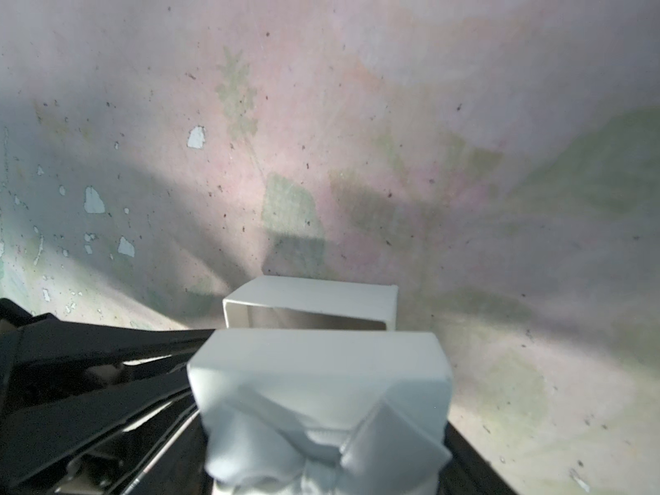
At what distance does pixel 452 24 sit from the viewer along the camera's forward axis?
10.0 cm

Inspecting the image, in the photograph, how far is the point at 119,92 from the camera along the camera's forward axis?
0.147 m

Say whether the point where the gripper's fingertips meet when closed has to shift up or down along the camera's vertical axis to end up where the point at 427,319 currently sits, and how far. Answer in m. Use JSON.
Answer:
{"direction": "up", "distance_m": 0.023}

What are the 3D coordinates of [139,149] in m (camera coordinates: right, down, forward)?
(-0.109, -0.052, 0.153)

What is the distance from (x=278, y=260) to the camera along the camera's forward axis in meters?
0.144

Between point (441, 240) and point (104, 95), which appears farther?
point (104, 95)

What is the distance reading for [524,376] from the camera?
0.122m

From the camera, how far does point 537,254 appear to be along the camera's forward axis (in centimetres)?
10.9

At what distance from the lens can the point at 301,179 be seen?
0.129 meters

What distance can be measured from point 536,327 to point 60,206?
292mm

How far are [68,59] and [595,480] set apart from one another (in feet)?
1.074

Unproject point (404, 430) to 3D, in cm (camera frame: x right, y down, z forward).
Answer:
(1.7, 4.1, 6.7)

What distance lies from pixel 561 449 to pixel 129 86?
264mm

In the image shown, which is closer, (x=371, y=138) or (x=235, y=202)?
(x=371, y=138)

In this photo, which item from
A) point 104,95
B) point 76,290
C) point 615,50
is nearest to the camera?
point 615,50

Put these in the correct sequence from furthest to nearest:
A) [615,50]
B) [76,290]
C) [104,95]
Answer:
[76,290] > [104,95] > [615,50]

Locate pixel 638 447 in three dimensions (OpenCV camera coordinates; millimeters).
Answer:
(121, 73, 116)

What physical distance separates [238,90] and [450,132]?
93 millimetres

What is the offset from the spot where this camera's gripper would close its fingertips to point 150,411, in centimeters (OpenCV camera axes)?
(-6.4, 0.6, 0.9)

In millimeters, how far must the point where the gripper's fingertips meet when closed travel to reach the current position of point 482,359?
80

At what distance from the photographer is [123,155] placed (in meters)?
0.158

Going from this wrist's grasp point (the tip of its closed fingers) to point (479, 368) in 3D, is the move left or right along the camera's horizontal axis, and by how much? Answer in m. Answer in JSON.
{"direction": "right", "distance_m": 0.072}

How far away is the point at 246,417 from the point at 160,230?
5.35 inches

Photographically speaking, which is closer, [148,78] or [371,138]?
[371,138]

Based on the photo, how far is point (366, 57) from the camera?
0.110m

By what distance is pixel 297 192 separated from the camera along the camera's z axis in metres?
0.132
